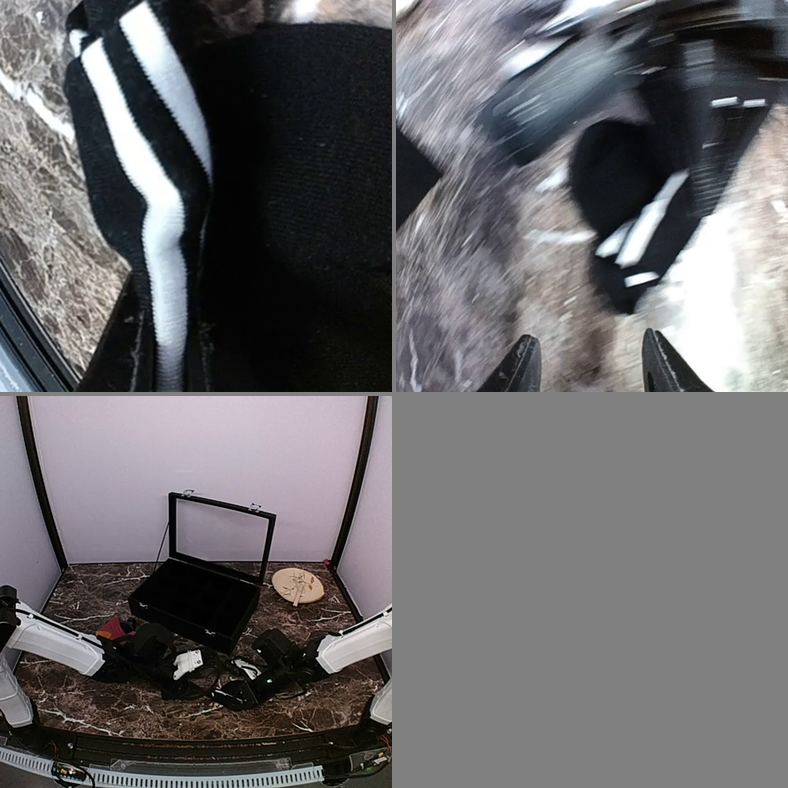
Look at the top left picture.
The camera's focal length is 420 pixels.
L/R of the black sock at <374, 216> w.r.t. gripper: right
